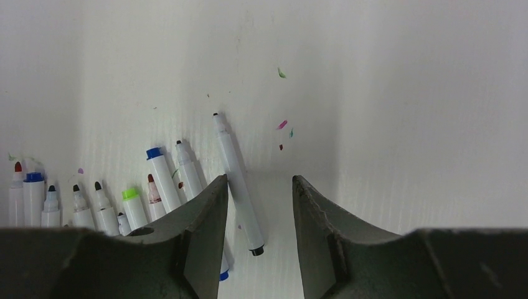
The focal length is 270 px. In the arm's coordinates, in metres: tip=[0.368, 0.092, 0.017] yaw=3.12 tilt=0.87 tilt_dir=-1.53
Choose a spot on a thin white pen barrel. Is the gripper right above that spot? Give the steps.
Thin white pen barrel: pixel (233, 169)
Spot straight below the gripper: (260, 178)
Gap right in the image ≈ -0.016 m
Gap up in the image ≈ 0.006 m
Image right, in the arm's axes = (cos(yaw), sin(yaw)) = (cos(3.12), sin(3.12)) = (-1.000, 0.022)
Image up, in the arm's axes = (-sin(yaw), cos(yaw)) = (-0.022, -1.000)
Move = gap right × image right + gap up × image up = -0.016 × (-1.000, 0.022) + 0.006 × (-0.022, -1.000) = (0.016, -0.006) m
Target = tip + move = (0.368, 0.092) + (0.016, -0.006) = (0.384, 0.086) m
Distance to move = √(0.016² + (-0.006)²) = 0.017 m
Lined up (within 0.02 m)? 0.017 < 0.02, so yes
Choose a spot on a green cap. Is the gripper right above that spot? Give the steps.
Green cap: pixel (129, 193)
Spot straight below the gripper: (260, 178)
Gap right in the image ≈ -0.079 m
Gap up in the image ≈ -0.010 m
Image right, in the arm's axes = (cos(yaw), sin(yaw)) = (cos(3.12), sin(3.12)) = (-1.000, 0.022)
Image up, in the arm's axes = (-sin(yaw), cos(yaw)) = (-0.022, -1.000)
Move = gap right × image right + gap up × image up = -0.079 × (-1.000, 0.022) + (-0.010) × (-0.022, -1.000) = (0.079, 0.008) m
Target = tip + move = (0.368, 0.092) + (0.079, 0.008) = (0.447, 0.100) m
Distance to move = √(0.079² + 0.008²) = 0.079 m
Lined up (within 0.02 m)? 0.079 ≥ 0.02, so no
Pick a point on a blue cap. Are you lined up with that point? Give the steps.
Blue cap: pixel (154, 152)
Spot straight below the gripper: (260, 178)
Gap right in the image ≈ -0.062 m
Gap up in the image ≈ 0.016 m
Image right, in the arm's axes = (cos(yaw), sin(yaw)) = (cos(3.12), sin(3.12)) = (-1.000, 0.022)
Image up, in the arm's axes = (-sin(yaw), cos(yaw)) = (-0.022, -1.000)
Move = gap right × image right + gap up × image up = -0.062 × (-1.000, 0.022) + 0.016 × (-0.022, -1.000) = (0.062, -0.017) m
Target = tip + move = (0.368, 0.092) + (0.062, -0.017) = (0.430, 0.075) m
Distance to move = √(0.062² + (-0.017)²) = 0.064 m
Lined up (within 0.02 m)? 0.064 ≥ 0.02, so no
